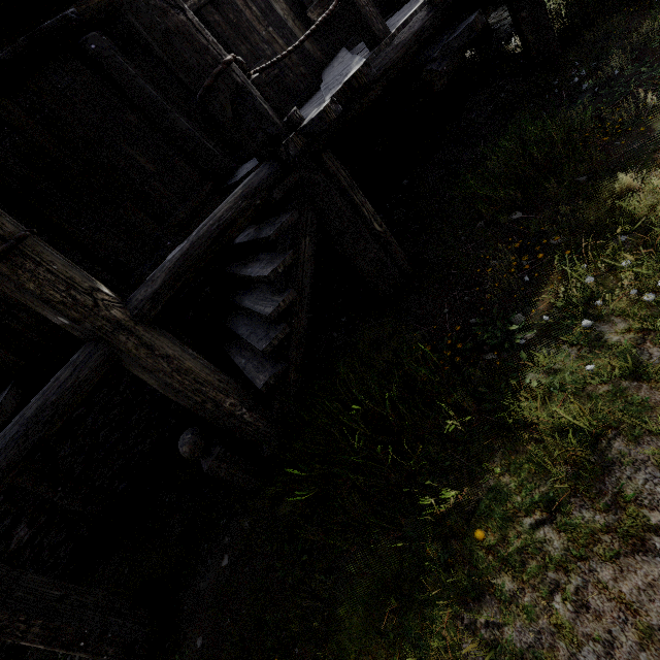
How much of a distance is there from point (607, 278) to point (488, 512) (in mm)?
1926

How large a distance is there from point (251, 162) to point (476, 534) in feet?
15.3

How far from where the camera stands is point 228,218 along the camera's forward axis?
10.0 ft

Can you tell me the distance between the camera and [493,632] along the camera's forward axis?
1.68 m

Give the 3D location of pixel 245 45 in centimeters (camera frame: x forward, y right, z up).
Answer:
(510, -130, 439)

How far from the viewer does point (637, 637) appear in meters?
1.35

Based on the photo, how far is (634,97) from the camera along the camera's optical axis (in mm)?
3564

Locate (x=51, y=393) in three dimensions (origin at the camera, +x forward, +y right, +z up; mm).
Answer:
(2633, -2226, -506)

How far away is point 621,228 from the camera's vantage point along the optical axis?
2.47m

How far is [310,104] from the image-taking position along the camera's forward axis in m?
4.37

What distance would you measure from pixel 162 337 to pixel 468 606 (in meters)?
2.92

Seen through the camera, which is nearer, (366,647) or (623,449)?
(623,449)

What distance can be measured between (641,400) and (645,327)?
534 millimetres

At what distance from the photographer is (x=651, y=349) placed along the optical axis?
200 cm

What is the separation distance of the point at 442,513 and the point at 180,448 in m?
2.45

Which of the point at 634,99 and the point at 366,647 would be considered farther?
the point at 634,99

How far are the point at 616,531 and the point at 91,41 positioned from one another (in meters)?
6.77

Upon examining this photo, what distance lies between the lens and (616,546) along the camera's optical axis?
1.56m

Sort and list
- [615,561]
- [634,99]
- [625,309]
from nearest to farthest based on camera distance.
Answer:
1. [615,561]
2. [625,309]
3. [634,99]

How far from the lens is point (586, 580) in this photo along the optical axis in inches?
61.2

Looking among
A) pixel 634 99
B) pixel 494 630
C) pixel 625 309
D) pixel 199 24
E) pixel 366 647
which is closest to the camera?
pixel 494 630

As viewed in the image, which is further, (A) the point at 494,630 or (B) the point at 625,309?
(B) the point at 625,309

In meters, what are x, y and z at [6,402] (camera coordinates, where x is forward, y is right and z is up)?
(3.42, -3.35, -0.75)
